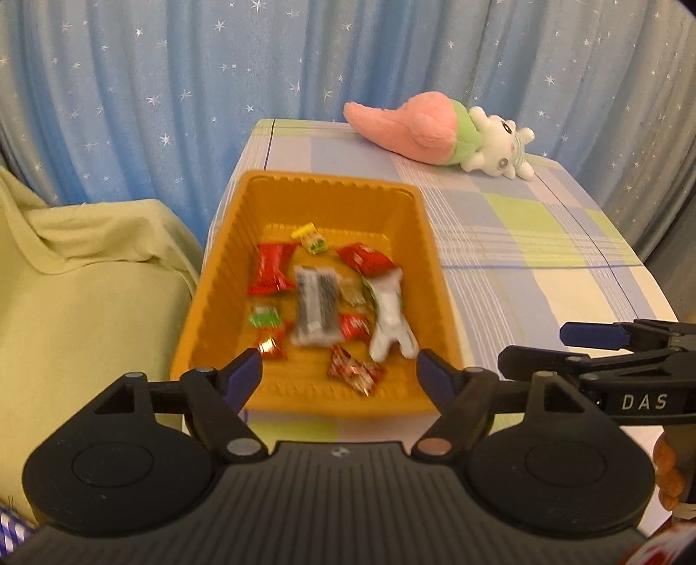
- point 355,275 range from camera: 36.0 centimetres.
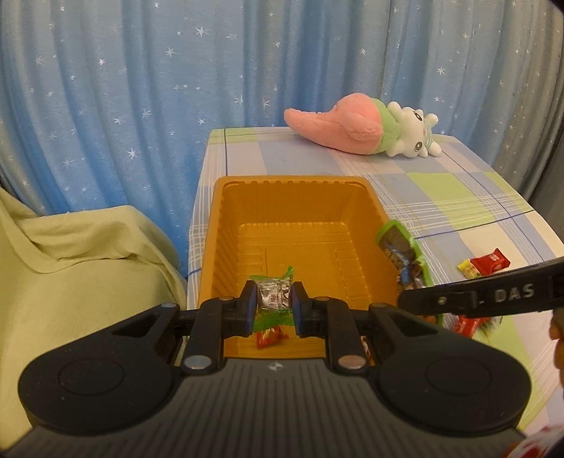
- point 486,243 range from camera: 36.1 centimetres.
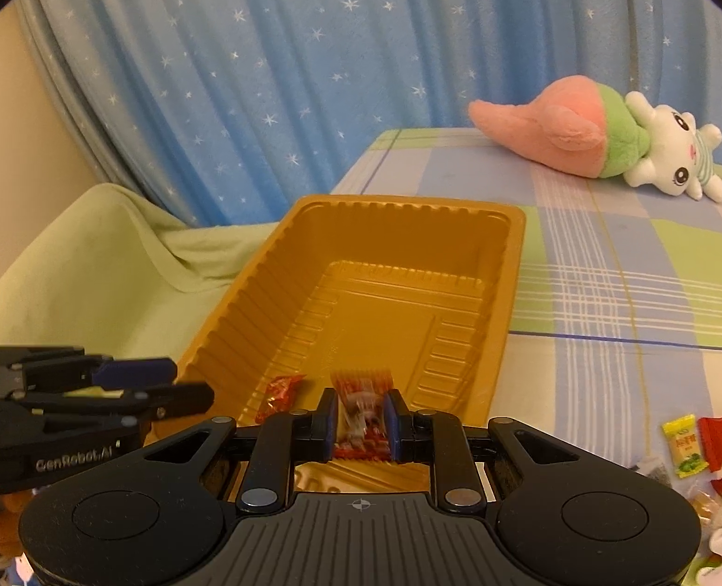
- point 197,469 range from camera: 6.0 centimetres.
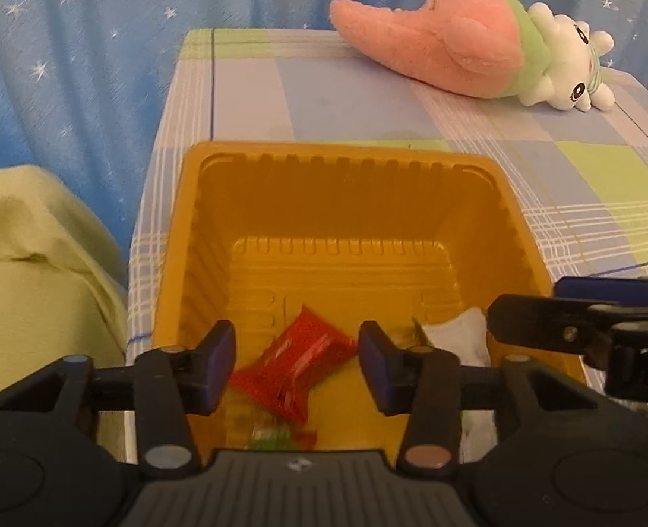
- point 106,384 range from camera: 8.8 centimetres.
